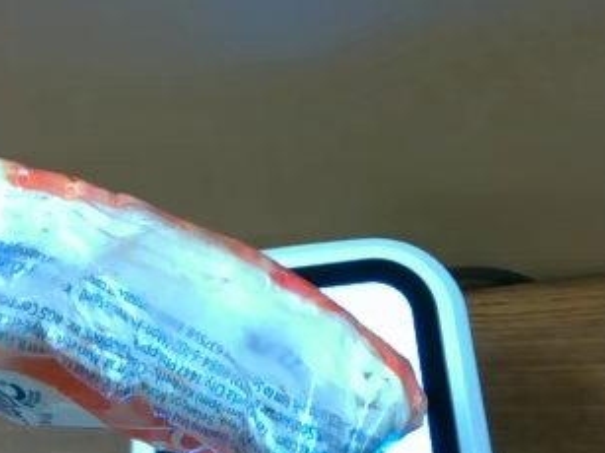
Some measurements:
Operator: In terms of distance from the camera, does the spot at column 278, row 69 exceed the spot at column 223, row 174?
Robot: No
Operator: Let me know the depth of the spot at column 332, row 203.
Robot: 23.6 centimeters
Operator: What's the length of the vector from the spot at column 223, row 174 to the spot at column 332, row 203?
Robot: 4.1 centimeters
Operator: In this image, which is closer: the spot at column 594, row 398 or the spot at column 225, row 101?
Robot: The spot at column 225, row 101
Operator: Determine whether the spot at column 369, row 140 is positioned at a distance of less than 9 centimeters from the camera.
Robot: No
